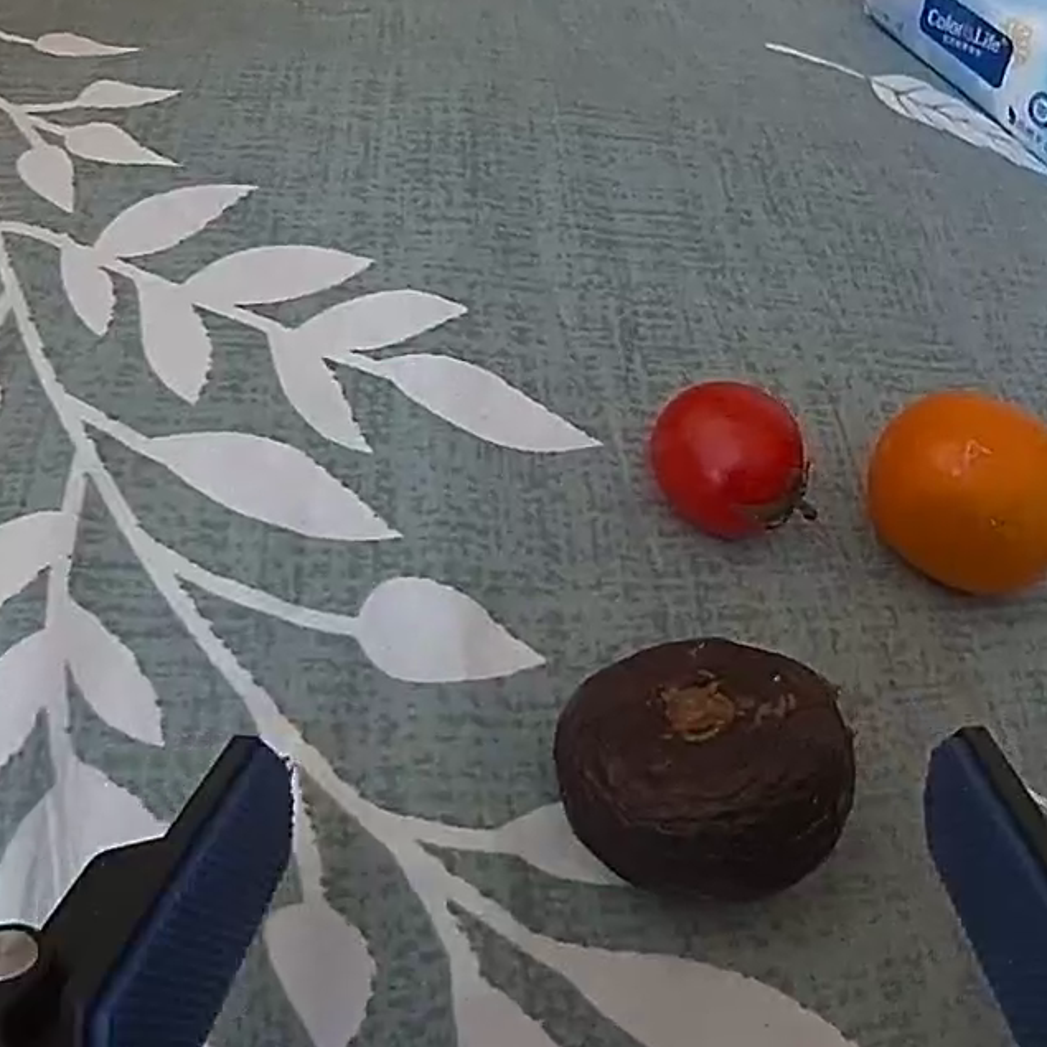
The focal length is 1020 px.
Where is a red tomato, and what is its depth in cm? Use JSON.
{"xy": [726, 459], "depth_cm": 17.2}
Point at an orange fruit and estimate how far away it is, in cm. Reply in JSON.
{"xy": [973, 488], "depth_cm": 17.0}
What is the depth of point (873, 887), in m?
0.144
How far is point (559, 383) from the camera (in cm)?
20.0
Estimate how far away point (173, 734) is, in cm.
13.6
